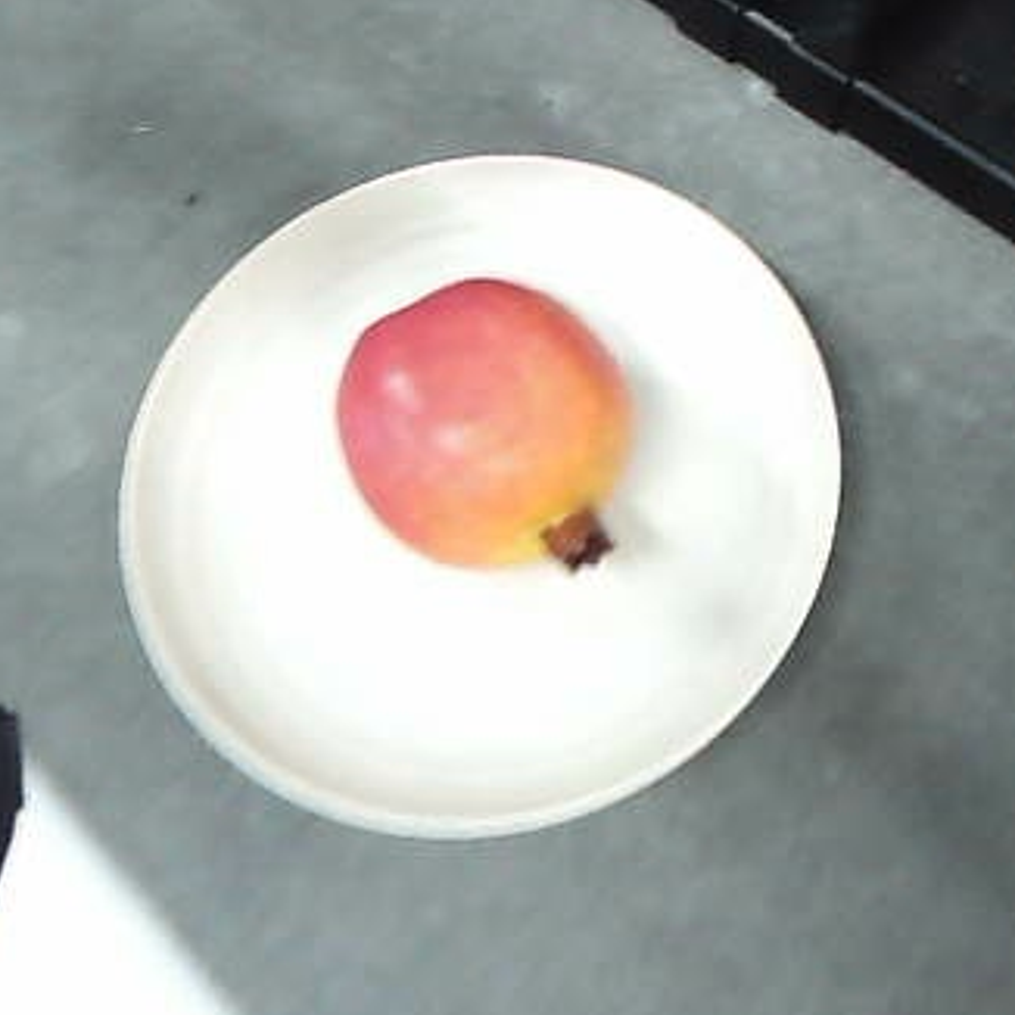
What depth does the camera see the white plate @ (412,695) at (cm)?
38.6
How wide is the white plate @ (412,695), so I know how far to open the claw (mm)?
200
